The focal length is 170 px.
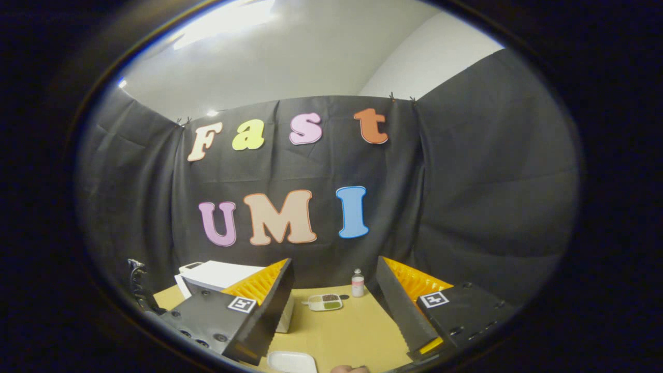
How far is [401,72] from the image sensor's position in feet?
3.634

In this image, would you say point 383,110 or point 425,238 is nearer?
point 425,238

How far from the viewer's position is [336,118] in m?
0.933

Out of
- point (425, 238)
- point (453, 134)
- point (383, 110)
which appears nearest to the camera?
point (453, 134)

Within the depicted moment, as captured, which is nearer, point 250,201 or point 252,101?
point 250,201

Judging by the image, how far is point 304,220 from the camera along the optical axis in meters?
0.838

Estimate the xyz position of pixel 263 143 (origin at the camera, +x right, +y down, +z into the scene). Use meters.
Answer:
(-0.406, -0.309, 0.883)

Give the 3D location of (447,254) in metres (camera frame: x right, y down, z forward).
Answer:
(0.583, 0.367, 0.636)

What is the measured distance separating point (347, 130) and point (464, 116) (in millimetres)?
678

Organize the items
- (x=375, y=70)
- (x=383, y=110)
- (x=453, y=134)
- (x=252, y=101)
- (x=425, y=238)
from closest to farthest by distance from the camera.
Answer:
1. (x=453, y=134)
2. (x=425, y=238)
3. (x=383, y=110)
4. (x=375, y=70)
5. (x=252, y=101)

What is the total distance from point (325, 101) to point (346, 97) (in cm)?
15.6

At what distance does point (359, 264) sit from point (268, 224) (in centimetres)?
56.0

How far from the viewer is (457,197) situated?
0.644 meters

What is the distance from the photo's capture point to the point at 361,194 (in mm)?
890

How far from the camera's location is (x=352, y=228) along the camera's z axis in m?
0.864

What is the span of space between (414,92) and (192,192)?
179.6 cm

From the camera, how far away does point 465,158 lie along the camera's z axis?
590 millimetres

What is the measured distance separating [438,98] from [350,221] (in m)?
1.001

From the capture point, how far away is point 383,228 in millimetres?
867

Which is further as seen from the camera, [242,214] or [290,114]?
[290,114]

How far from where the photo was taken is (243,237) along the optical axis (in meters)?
0.796

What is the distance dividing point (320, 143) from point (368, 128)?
1.014 feet

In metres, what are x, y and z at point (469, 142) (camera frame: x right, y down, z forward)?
(0.644, -0.253, 0.559)
